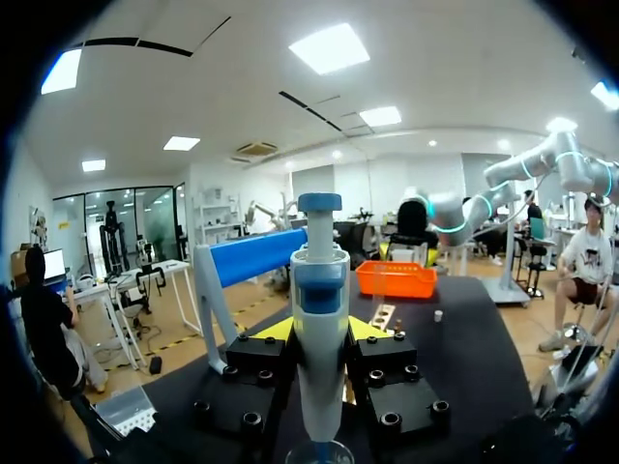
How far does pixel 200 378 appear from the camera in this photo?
30.1 cm

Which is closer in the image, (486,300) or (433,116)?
(486,300)

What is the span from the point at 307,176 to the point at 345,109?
12.228 ft

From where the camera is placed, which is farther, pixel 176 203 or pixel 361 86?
pixel 176 203

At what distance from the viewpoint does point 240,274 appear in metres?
0.318

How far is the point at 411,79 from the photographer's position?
5.559 ft

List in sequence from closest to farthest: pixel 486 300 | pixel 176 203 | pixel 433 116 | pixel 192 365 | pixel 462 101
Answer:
pixel 192 365, pixel 486 300, pixel 462 101, pixel 433 116, pixel 176 203

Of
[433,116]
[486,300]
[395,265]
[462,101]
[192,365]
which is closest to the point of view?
[192,365]

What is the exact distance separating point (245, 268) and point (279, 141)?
13.704ft

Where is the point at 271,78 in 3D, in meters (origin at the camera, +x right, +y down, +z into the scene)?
(-0.535, -1.808, 1.704)

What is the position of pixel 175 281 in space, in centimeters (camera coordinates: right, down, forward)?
(-289.3, 80.8, 334.4)

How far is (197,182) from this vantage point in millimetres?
4142

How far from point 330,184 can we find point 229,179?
2909 millimetres

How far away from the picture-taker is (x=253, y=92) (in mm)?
1921

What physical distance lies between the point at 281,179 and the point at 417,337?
21.860 feet

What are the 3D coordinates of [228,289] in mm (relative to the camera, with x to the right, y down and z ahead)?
(-1439, 761, 2982)

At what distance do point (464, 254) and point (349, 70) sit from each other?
7.424 feet

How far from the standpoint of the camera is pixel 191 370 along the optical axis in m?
0.317

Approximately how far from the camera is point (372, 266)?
839 mm

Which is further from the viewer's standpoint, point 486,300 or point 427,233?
point 486,300

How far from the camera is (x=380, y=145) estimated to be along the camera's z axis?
4.191m

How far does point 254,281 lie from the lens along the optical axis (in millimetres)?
3261

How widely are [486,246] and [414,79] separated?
3654 millimetres
